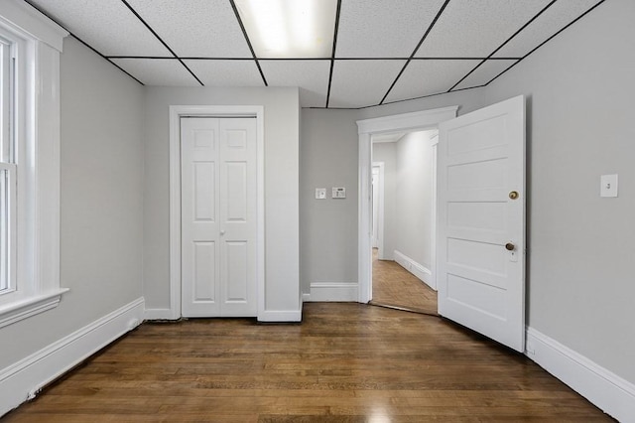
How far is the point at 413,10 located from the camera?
65.6 inches

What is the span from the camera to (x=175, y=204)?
2795 mm

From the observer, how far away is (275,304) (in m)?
2.81

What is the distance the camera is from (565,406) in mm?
1661

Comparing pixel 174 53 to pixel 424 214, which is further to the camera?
pixel 424 214

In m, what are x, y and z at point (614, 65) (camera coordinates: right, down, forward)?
(1.69, -0.83, 1.58)

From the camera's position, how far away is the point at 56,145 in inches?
73.0

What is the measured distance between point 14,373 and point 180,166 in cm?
189

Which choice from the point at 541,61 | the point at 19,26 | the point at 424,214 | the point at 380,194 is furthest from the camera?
the point at 380,194

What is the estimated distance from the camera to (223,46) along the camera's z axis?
6.74 feet

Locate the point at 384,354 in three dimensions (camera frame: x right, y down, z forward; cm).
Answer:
(53, 113, 220)

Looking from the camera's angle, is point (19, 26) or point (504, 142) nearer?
point (19, 26)

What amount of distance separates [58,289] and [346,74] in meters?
2.73

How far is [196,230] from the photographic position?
286cm

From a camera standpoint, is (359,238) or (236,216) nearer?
(236,216)

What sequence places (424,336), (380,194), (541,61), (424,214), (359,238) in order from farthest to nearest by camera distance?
(380,194) > (424,214) > (359,238) > (424,336) > (541,61)

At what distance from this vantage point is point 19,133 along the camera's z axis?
66.9 inches

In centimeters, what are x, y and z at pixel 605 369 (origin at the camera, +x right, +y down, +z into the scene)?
(168, 92, 162)

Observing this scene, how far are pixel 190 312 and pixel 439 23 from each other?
10.7 feet

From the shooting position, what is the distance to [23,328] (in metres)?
1.65

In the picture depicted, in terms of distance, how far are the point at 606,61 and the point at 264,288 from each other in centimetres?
301

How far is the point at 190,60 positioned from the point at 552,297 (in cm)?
330

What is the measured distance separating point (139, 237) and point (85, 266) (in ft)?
2.10
